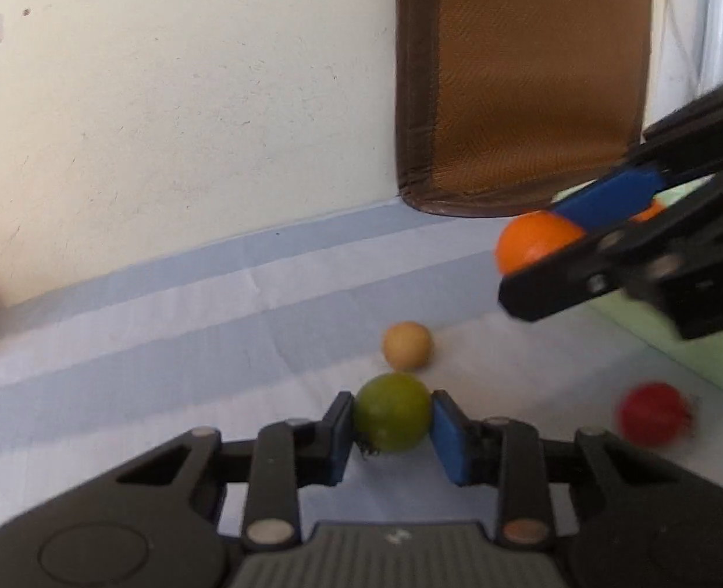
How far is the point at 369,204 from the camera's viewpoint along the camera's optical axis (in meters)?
0.39

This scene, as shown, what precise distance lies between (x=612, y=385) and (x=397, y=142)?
272 millimetres

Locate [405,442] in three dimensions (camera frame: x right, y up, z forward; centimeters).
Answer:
(1.4, -5.0, 13.9)

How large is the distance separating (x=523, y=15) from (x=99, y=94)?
1.195 ft

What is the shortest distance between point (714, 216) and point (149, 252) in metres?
0.36

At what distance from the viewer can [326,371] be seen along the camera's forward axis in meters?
0.20

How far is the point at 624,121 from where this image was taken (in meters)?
0.46

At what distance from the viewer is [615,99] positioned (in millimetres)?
427

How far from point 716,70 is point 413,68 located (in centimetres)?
44.4

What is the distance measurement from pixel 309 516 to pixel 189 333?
136mm

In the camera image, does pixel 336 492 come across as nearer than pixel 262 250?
Yes

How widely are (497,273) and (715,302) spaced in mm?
193

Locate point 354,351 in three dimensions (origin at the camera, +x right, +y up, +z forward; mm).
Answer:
(-4, -28, 210)

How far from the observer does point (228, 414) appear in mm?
182

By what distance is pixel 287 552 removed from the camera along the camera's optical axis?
0.06 m

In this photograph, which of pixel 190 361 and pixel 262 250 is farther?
pixel 262 250

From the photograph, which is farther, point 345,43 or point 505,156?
point 505,156

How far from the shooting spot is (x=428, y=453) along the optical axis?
0.16m

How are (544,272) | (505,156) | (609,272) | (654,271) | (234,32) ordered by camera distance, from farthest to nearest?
1. (505,156)
2. (234,32)
3. (544,272)
4. (609,272)
5. (654,271)

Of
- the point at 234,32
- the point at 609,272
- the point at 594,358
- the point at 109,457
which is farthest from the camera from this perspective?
the point at 234,32

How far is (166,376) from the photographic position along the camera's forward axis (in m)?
0.20

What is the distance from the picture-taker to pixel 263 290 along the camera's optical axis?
0.877 feet

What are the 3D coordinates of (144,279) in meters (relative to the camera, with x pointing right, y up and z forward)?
(-0.162, 0.011, 0.296)
